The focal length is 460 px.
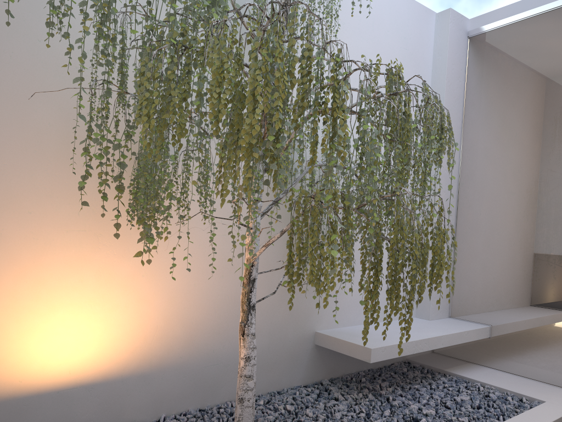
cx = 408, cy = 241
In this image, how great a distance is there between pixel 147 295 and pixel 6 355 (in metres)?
0.69

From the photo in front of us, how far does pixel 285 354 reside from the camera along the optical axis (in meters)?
3.50

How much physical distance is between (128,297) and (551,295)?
10.0 ft

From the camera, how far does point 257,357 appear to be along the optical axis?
3.34 metres

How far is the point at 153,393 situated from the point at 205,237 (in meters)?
1.01

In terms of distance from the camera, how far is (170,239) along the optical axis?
287cm

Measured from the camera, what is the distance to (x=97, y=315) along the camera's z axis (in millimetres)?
2618

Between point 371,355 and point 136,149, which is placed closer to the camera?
point 136,149

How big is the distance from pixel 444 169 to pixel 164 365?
2810 mm

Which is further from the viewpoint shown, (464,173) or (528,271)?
(464,173)

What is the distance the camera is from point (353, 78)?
3820 millimetres

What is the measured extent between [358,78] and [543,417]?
2.99m

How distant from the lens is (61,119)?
2450 millimetres

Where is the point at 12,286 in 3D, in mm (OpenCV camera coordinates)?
(-2020, 225, 2347)

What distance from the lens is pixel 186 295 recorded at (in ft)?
9.71

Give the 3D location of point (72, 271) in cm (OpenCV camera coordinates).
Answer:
(-185, 16, 252)

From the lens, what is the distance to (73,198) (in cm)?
251

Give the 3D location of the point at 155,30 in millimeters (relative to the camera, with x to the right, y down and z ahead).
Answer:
(-1173, -956, 2087)

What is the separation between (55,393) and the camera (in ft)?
8.20

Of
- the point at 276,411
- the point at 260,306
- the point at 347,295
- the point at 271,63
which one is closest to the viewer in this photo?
the point at 271,63

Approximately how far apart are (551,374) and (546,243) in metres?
1.09

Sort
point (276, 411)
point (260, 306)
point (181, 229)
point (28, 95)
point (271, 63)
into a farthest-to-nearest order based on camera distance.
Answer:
point (260, 306) → point (276, 411) → point (181, 229) → point (28, 95) → point (271, 63)
